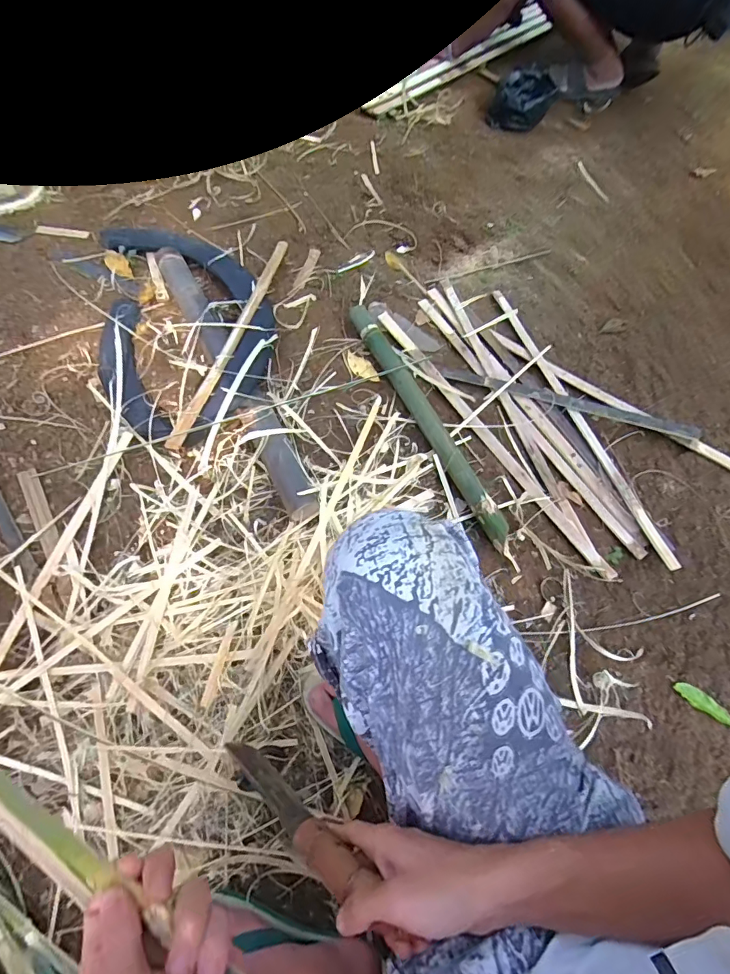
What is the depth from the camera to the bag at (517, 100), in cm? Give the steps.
Opposite edges: (490, 100), (557, 100)
Actual size across the view ≈ 20.7 cm
Size in the image = 557 - 490 = 67 px
Focal length ≈ 450 px
Depth = focal length × actual size / size in the image = 450 × 20.7 / 67 = 139.0 cm
